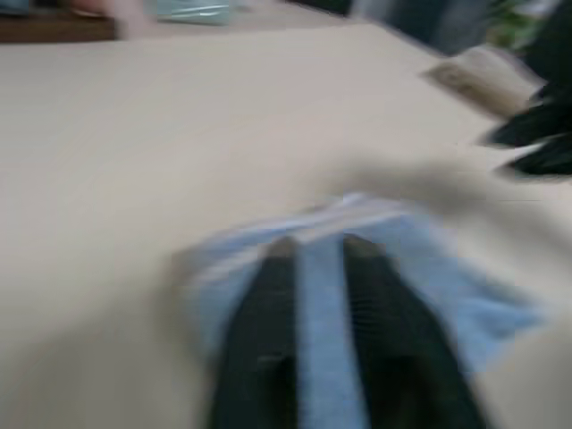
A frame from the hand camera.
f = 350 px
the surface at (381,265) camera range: 8 centimetres
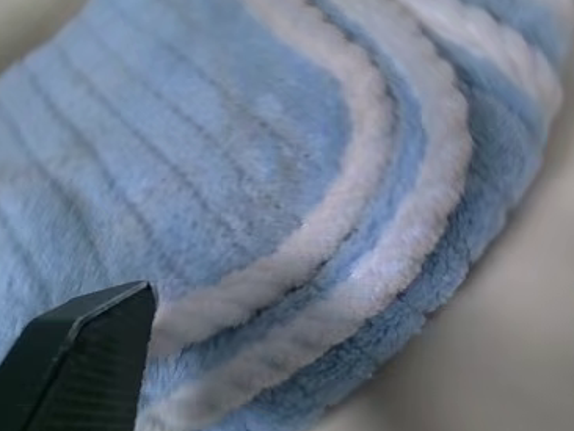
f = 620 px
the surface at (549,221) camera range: 11 centimetres
